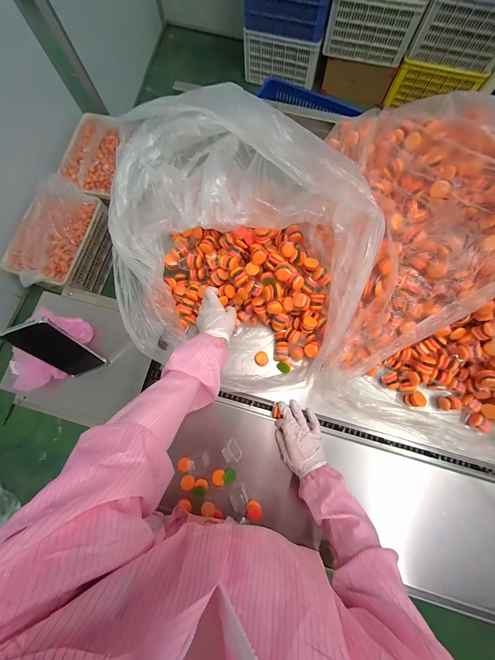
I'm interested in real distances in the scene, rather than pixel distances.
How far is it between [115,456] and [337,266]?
0.440m

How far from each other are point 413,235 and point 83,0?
75.02 inches

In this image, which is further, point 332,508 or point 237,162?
point 237,162

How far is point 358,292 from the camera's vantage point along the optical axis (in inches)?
17.26

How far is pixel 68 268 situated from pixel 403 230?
53.93 inches

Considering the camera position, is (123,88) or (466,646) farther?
(123,88)

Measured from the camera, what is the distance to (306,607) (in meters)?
0.219

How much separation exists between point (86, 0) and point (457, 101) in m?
1.808

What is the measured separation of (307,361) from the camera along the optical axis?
54.6 cm

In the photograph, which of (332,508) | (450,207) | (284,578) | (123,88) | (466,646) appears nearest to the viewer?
(284,578)

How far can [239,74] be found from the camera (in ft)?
6.685

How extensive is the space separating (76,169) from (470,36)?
2.132 metres

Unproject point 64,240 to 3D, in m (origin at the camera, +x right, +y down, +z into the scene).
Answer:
(-0.864, -0.421, 1.160)

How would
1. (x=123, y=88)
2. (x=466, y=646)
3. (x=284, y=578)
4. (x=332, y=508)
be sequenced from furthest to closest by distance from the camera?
1. (x=123, y=88)
2. (x=466, y=646)
3. (x=332, y=508)
4. (x=284, y=578)

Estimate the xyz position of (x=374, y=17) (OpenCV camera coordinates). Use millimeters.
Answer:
(676, -1668, 1314)

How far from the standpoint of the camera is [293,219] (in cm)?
45.2

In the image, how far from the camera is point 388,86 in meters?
1.540

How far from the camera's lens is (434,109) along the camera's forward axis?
48.1 centimetres

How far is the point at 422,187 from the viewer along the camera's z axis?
47.7 cm

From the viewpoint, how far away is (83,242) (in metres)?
1.212

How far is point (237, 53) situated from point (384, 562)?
3.008 m

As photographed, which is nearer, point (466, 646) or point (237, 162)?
point (237, 162)

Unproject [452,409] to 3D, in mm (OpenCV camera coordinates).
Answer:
(446, 174, 535)
